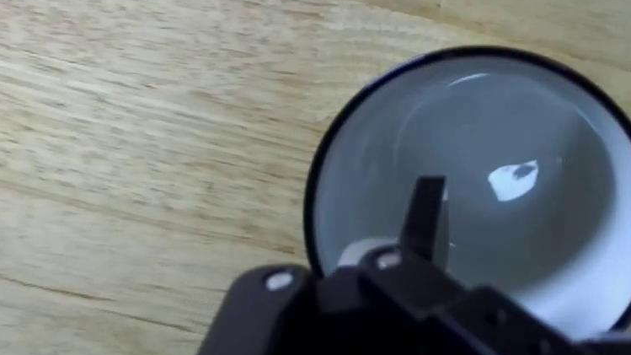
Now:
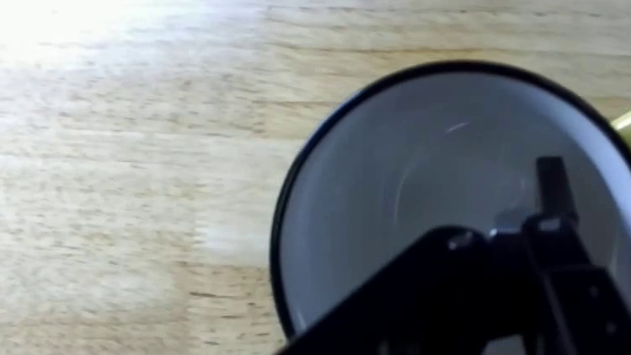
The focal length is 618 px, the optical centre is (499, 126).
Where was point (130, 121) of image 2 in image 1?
out of view
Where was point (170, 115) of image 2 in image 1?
out of view
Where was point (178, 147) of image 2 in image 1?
out of view
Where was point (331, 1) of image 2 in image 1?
out of view
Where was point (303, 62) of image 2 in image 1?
out of view
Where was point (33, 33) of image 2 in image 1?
out of view
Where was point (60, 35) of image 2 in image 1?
out of view
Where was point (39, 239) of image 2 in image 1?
out of view
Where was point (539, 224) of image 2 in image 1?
on the gripper
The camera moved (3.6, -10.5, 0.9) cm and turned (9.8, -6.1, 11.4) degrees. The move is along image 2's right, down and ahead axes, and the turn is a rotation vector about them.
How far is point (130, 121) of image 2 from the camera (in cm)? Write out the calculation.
Same point in image 1: out of view, so can't triangulate
Depth ≈ 24.8 cm
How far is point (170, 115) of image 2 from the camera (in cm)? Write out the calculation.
Same point in image 1: out of view, so can't triangulate
Depth ≈ 24.6 cm
